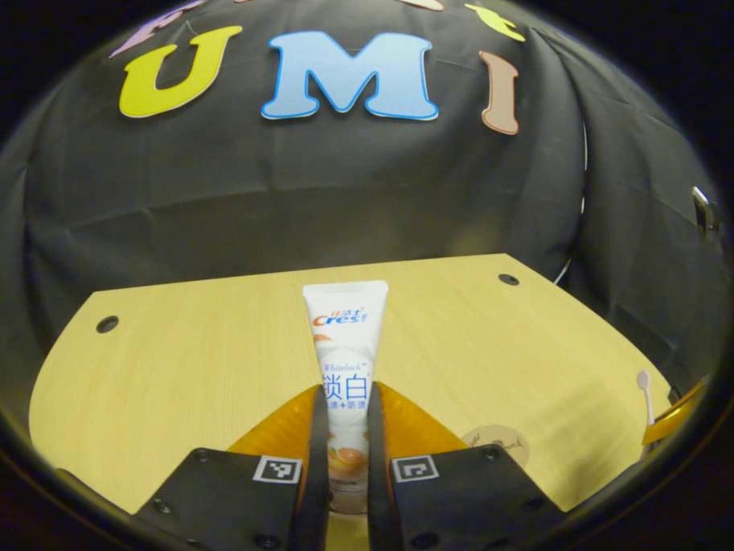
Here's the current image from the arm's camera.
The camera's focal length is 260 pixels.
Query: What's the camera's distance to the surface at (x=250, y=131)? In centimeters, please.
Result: approx. 40.7cm
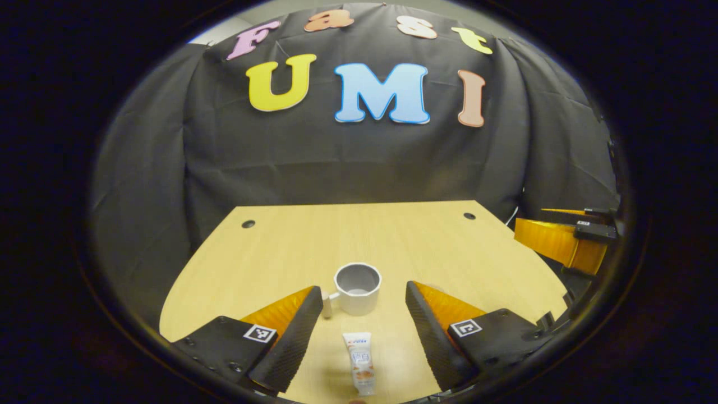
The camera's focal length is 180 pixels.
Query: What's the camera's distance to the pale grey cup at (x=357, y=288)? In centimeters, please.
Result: approx. 30.6cm
